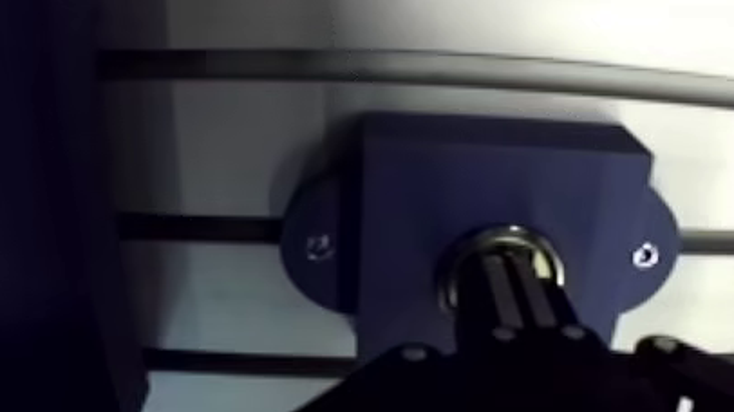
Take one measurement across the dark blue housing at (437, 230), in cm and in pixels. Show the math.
True span ≈ 11.3 cm
Endpoints: (281, 243), (671, 211)
Span in pixels = √((671 - 281)² + (243 - 211)²) = 391 px
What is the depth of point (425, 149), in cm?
16.7
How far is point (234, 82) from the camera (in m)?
0.182
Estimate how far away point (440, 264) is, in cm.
17.8
